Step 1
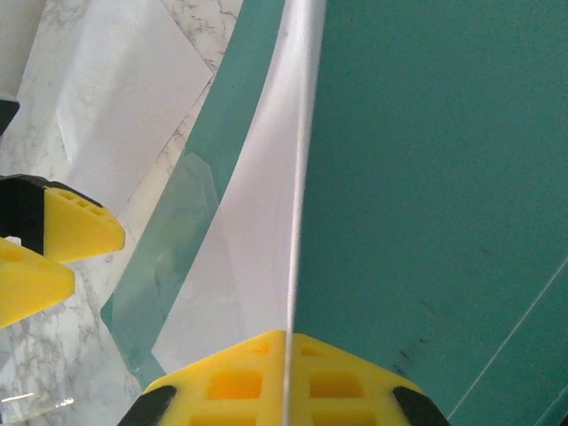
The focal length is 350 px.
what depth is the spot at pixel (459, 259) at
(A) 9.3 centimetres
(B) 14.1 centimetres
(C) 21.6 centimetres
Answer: B
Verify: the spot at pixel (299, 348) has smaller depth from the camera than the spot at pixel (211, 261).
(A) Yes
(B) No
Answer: A
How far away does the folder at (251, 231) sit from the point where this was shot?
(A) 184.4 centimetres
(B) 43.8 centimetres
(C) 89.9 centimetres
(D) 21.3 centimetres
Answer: D
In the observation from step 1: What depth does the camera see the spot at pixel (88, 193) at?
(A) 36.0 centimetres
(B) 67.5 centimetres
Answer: A
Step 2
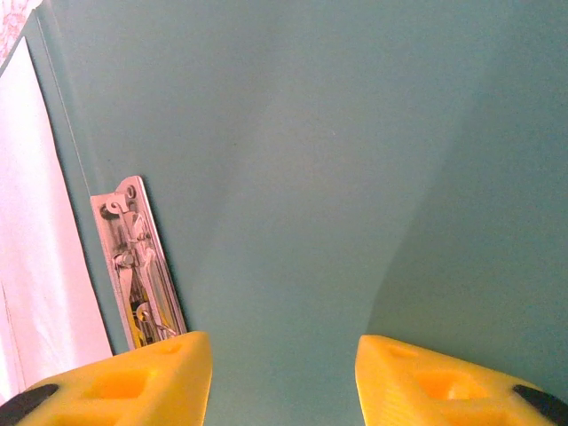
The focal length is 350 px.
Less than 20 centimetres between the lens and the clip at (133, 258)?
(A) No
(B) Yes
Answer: B
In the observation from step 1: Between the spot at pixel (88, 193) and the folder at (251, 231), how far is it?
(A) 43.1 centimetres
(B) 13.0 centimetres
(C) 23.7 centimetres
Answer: C
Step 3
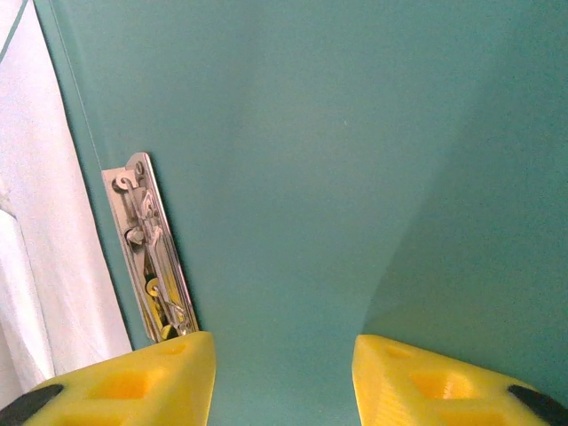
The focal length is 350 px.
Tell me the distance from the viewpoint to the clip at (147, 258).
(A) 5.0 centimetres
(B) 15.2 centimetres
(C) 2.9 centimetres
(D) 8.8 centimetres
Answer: B
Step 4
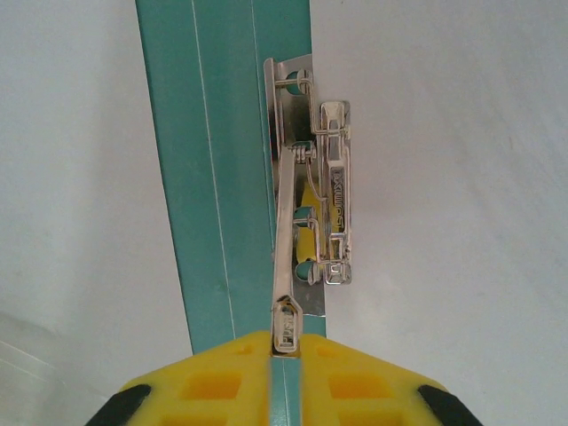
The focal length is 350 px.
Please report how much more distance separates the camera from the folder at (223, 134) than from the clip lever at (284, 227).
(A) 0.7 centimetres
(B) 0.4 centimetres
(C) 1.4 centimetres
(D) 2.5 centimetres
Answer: D
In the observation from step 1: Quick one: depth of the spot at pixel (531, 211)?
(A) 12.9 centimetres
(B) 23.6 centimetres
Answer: A
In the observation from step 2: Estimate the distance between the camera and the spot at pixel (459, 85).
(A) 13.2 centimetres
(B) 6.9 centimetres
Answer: B
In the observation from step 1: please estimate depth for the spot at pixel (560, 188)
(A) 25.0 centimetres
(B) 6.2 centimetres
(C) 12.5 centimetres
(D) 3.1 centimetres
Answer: C
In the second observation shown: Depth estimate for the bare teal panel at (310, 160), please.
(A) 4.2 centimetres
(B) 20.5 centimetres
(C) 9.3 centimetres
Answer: C
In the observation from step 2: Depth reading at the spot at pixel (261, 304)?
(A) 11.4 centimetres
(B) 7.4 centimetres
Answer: A
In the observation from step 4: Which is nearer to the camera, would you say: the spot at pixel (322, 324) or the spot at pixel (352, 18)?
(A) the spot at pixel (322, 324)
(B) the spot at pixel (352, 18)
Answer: B
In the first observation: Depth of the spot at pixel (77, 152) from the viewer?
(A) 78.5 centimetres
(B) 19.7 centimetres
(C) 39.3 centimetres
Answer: C
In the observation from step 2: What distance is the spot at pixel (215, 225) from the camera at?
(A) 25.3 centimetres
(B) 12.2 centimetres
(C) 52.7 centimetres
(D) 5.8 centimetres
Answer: B
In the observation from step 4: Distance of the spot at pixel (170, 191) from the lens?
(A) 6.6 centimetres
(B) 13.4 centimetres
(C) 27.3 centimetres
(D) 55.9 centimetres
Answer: B
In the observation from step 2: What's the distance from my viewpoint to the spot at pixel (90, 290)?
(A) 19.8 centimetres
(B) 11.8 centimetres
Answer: A
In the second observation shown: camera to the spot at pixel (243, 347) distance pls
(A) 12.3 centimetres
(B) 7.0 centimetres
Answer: A
